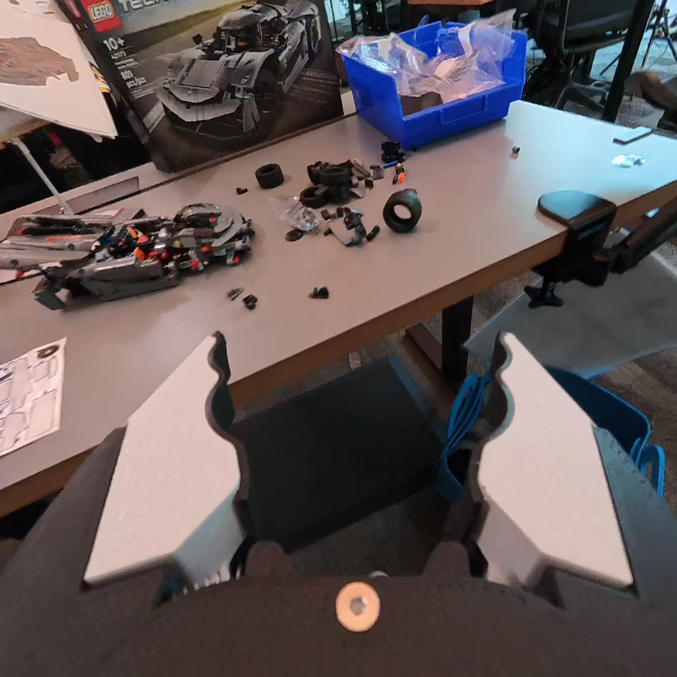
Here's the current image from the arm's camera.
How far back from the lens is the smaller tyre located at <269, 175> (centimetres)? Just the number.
59.5
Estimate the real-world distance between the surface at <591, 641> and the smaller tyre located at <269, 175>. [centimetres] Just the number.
64.5
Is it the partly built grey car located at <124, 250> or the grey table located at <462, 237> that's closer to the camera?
grey table
